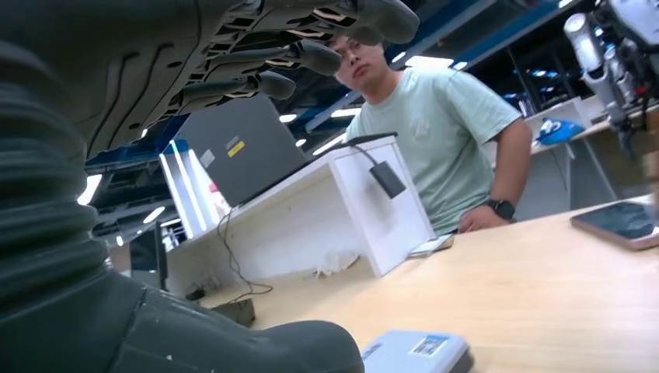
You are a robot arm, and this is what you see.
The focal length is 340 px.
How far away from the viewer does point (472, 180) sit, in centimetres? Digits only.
92.9

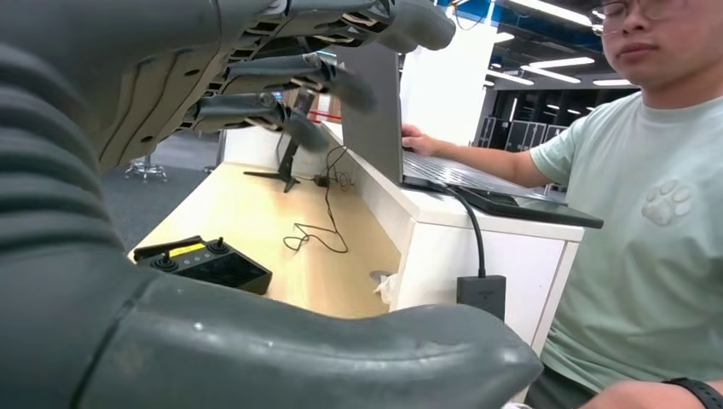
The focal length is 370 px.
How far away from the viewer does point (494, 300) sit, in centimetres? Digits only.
34.1

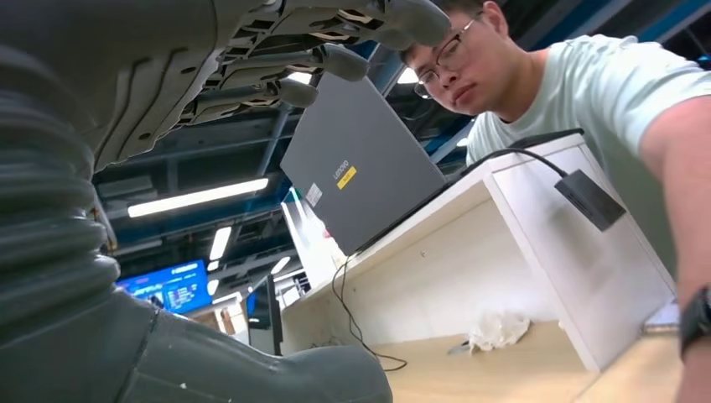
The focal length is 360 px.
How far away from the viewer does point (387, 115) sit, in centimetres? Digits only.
47.7

